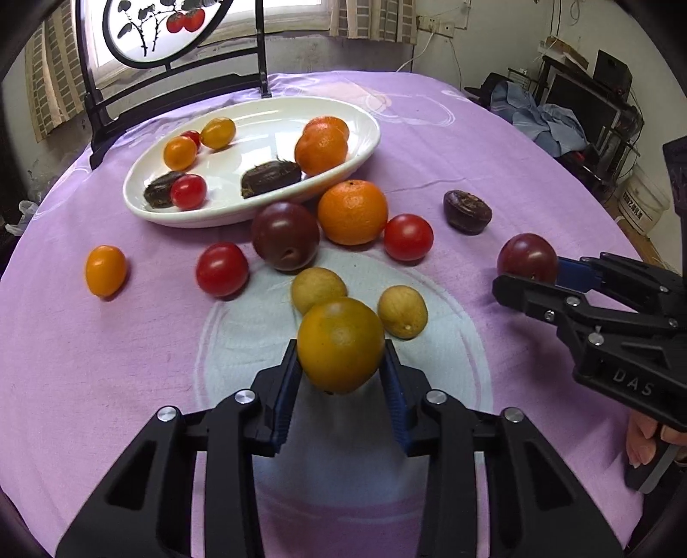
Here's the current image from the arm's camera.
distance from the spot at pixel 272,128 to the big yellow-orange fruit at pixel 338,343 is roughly 11.1 inches
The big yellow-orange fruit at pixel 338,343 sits 3.8 inches from the camera.
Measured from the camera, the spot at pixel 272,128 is 10.6 inches away.
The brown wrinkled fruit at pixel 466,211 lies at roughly 6.8 inches from the camera.
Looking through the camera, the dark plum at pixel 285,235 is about 5.5 inches away.
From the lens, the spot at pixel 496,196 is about 8.7 inches away.
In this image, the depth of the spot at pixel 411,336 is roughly 5.2 inches.
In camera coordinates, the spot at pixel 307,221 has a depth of 5.6 inches.
